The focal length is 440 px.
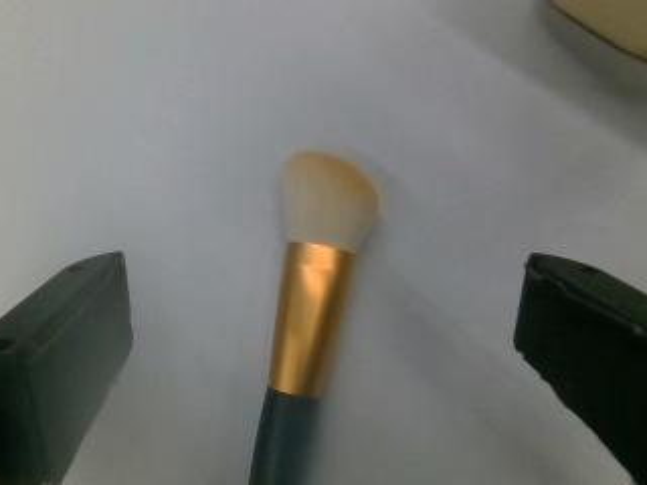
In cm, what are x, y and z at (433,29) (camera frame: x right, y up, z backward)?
(4.1, 8.1, -17.0)

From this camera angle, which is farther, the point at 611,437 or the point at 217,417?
the point at 217,417

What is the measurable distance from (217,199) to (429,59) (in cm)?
9.5

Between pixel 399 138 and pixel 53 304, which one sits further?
pixel 399 138

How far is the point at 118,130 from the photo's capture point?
169 millimetres

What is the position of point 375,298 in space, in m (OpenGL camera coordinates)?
(0.017, -0.019, -0.152)

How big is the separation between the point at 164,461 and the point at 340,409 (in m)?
0.06

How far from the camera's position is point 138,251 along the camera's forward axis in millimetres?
159

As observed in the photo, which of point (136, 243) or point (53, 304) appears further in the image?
point (136, 243)

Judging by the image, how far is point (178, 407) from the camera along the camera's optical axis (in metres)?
0.15

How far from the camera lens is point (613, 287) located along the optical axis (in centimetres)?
8.1

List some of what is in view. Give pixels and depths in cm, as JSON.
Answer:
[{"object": "brush", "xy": [314, 304], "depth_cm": 13.8}]

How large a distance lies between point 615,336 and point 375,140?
10.7 cm

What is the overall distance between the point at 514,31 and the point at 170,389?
18.0cm

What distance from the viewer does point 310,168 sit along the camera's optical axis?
0.463 feet

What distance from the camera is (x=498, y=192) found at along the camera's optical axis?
157 mm

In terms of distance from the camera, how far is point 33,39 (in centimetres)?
17.9

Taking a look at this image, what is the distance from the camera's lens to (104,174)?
16.6 centimetres
